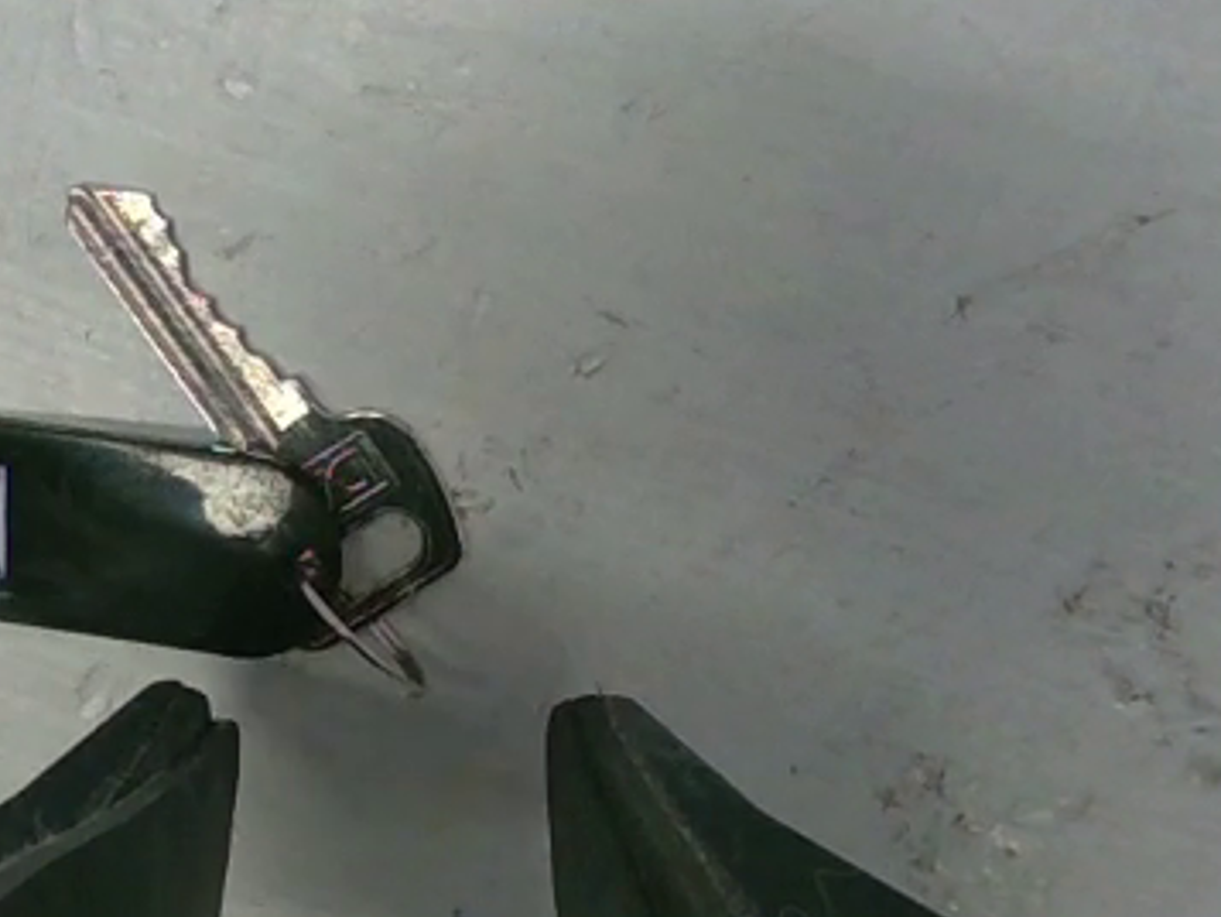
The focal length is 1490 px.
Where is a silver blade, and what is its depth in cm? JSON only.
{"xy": [237, 384], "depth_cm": 15.3}
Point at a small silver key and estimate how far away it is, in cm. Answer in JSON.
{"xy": [357, 453], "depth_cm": 15.3}
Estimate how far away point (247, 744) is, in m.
0.164
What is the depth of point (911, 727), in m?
0.157
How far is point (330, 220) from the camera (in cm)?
14.7
